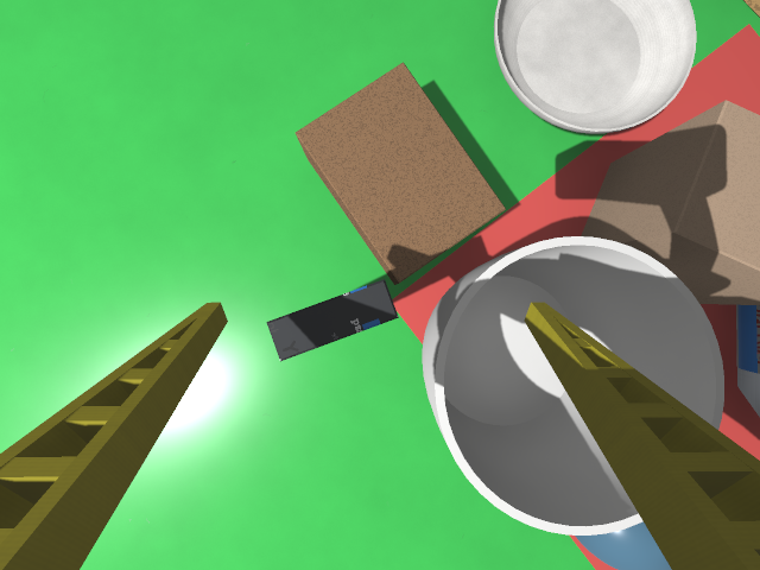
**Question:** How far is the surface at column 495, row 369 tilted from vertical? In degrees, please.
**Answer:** Roughly 90 degrees

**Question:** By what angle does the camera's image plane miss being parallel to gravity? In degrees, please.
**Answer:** Roughly 87 degrees

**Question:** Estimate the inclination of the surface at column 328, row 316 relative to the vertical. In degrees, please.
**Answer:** Roughly 90 degrees

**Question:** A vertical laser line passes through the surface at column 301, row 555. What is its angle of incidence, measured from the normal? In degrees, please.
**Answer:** Roughly 0 degrees

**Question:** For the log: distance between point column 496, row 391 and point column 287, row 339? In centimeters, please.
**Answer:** Roughly 16.2 cm

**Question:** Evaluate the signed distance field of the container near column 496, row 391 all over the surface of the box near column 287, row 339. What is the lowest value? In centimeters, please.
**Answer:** Roughly 2.3 cm

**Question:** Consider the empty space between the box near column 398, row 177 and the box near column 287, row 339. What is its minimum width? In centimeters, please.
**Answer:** Roughly 1.0 cm

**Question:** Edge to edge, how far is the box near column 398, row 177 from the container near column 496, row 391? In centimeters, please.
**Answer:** Roughly 1.8 cm

